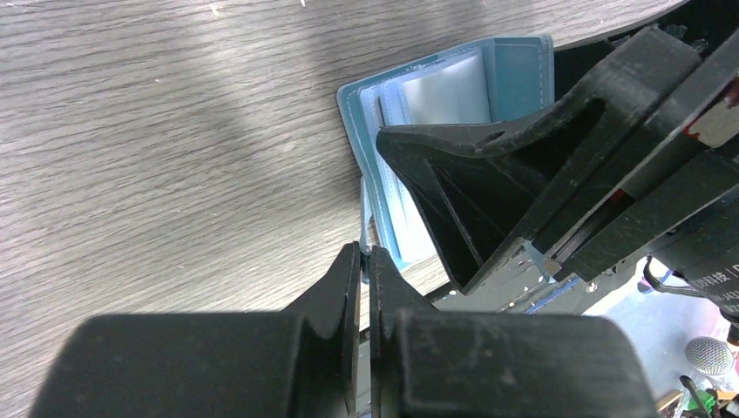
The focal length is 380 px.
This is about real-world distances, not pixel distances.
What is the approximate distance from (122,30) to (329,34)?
0.250 feet

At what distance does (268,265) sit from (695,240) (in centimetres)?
16.0

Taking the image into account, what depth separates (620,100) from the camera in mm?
66

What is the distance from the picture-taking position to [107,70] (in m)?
0.127

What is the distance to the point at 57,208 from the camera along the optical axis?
132 mm

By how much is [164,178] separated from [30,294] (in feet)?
0.204

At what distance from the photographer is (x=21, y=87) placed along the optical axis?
118 mm

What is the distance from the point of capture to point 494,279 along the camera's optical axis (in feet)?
0.892

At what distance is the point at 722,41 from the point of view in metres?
0.128

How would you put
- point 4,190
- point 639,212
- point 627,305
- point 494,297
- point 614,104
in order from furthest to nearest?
point 627,305 > point 494,297 > point 4,190 > point 639,212 > point 614,104

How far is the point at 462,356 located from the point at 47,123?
0.153 m

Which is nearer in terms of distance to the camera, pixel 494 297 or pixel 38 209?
pixel 38 209

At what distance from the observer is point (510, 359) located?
0.104 ft

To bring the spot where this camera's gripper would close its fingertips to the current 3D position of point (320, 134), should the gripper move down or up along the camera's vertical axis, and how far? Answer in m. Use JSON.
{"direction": "up", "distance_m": 0.053}

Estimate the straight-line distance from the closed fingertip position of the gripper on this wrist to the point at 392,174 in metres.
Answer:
0.054

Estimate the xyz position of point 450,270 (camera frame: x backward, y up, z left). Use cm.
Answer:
(-14.8, -2.4, -3.2)

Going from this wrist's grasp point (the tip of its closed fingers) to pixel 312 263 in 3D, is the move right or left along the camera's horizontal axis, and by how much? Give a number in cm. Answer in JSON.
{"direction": "left", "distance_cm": 2.6}

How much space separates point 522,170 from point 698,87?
0.146 ft

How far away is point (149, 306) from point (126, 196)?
49 mm

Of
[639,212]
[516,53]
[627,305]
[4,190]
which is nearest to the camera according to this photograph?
[639,212]

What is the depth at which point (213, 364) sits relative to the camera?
3.1 cm

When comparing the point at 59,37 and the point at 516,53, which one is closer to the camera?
the point at 59,37

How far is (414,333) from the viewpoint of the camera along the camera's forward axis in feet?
0.126

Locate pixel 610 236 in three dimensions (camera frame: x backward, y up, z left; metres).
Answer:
(-0.113, -0.008, -0.073)

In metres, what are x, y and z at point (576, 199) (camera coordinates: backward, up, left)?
(-0.086, 0.002, -0.048)

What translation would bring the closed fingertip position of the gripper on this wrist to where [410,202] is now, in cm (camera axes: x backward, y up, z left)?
(-4.7, 2.2, -2.4)

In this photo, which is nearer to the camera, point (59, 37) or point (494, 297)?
point (59, 37)
